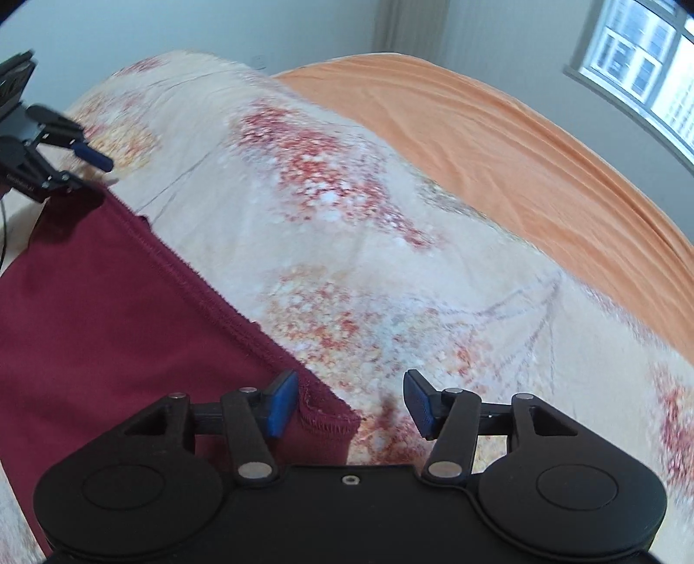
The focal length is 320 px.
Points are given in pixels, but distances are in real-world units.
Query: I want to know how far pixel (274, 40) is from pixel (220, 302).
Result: approx. 184.8cm
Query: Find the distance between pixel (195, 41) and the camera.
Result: approx. 102.4cm
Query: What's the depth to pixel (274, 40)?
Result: approx. 134.1cm
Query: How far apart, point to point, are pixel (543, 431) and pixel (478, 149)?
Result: approx. 64.7cm
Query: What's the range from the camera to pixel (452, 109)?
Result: approx. 67.2cm
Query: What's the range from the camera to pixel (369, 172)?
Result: approx. 30.5cm
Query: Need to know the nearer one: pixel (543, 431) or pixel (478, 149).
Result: pixel (543, 431)
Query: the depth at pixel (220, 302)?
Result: approx. 21.8cm
